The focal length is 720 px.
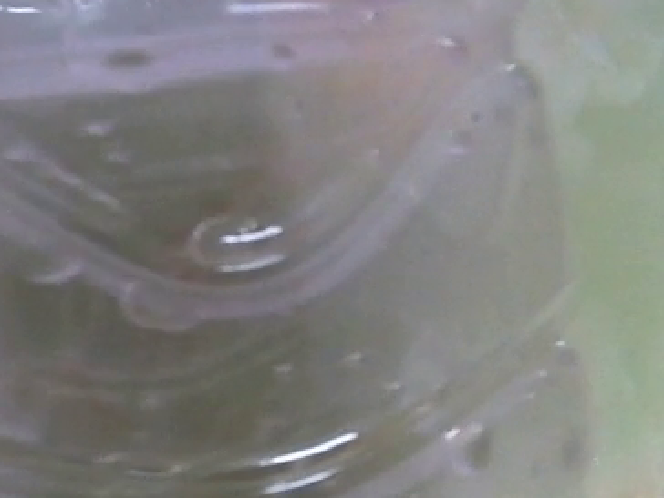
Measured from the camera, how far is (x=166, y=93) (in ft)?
0.35

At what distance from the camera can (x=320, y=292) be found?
0.375 ft

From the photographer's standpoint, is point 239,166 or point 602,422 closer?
point 239,166

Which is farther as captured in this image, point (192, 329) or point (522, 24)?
point (522, 24)

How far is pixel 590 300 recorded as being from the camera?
0.438 feet

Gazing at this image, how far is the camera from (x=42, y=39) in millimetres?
102

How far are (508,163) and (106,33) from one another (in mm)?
70

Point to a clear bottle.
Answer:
[199,323]

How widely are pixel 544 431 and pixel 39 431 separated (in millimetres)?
85

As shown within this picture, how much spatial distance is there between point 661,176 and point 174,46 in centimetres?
9.2

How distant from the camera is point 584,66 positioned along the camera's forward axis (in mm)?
136

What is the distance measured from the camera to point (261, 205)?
0.11 m

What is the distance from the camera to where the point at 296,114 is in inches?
4.54

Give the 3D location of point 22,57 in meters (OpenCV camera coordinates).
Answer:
(-0.044, -0.028, 0.100)

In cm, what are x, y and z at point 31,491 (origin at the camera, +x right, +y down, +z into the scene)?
(-4.1, 3.3, 9.1)

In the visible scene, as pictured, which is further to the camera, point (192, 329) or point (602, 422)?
point (602, 422)

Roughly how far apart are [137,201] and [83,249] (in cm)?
1.1

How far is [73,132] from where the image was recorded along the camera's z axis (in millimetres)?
101
